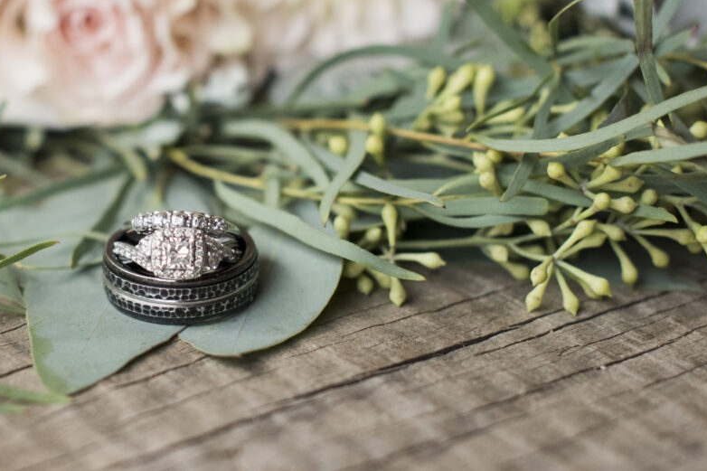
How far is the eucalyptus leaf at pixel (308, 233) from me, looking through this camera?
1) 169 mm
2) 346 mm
1) 169 mm
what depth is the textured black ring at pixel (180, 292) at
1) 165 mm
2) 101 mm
1) 165 mm
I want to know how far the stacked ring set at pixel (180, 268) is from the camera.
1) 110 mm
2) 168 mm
2) 168 mm
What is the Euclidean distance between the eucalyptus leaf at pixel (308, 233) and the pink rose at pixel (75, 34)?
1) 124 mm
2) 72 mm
2) 72 mm
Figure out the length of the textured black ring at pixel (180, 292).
22 mm
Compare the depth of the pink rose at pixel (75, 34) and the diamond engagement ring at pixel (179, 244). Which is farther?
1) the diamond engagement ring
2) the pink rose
2) the pink rose
